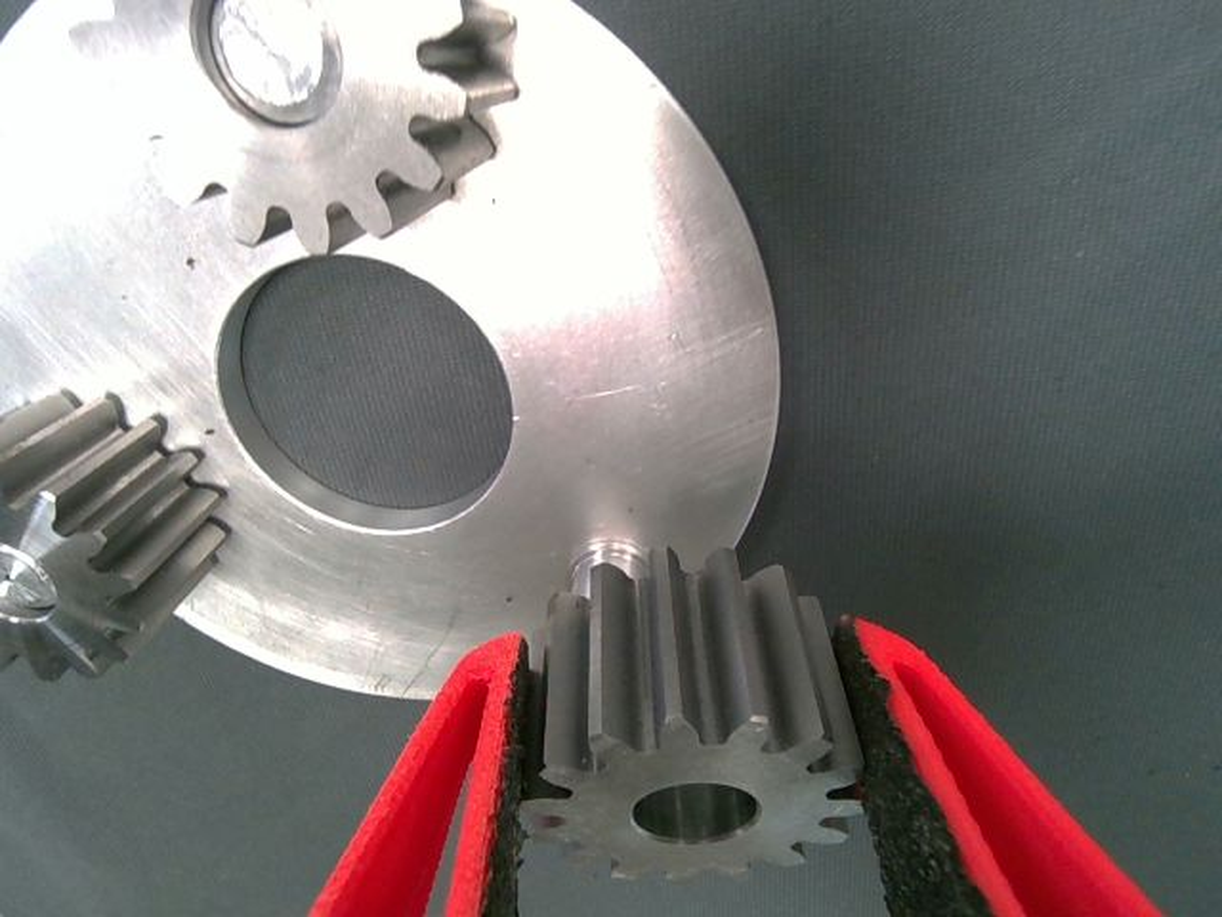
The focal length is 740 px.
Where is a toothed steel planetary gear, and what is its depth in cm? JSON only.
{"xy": [107, 533], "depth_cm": 10.6}
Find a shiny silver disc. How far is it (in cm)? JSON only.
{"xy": [596, 249], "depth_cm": 10.6}
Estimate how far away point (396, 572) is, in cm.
13.6
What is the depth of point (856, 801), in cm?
8.7
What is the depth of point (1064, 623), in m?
0.143
